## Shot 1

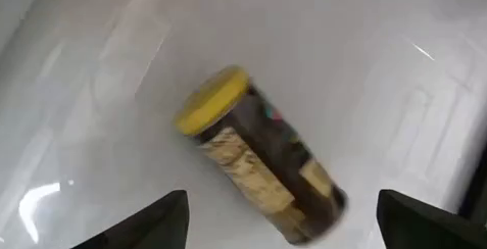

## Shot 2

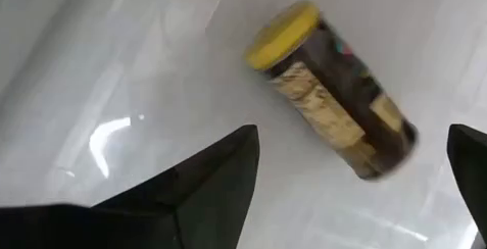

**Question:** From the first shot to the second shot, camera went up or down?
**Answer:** Down

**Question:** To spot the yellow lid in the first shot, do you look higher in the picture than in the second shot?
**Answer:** No

